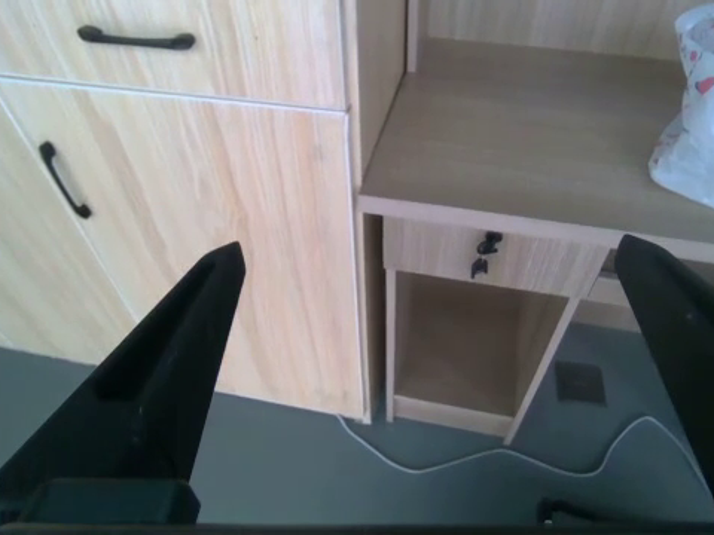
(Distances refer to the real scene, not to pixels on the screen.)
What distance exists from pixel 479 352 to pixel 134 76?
2.801 ft

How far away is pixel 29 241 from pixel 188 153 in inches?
16.14

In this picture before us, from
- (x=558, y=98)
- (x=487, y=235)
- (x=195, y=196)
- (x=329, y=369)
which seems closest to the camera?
(x=487, y=235)

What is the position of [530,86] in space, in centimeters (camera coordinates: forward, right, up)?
(76.8, 27.6, 28.7)

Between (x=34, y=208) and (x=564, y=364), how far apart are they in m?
1.128

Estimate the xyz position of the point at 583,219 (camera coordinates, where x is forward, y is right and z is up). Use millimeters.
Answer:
(576, 273, 58)

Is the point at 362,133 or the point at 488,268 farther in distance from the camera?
the point at 488,268

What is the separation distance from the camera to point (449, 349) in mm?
1101

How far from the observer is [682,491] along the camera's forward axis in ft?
3.236

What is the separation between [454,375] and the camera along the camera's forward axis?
1062mm

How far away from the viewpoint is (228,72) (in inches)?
20.81

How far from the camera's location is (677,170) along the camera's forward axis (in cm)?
57.0

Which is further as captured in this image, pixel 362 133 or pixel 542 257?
pixel 542 257

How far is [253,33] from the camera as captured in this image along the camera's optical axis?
0.493 meters

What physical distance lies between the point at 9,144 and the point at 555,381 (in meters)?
1.143

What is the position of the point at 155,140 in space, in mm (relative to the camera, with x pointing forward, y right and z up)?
(615, -247, 156)

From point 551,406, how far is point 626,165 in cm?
67.0

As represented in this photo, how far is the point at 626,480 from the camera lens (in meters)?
1.006

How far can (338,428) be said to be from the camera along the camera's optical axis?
3.639 ft

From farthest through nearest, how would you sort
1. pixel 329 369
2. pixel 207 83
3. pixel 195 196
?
pixel 329 369, pixel 195 196, pixel 207 83

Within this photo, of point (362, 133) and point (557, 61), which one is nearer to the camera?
point (362, 133)

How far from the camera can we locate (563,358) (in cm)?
118.0

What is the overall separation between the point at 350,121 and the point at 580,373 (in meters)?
0.921
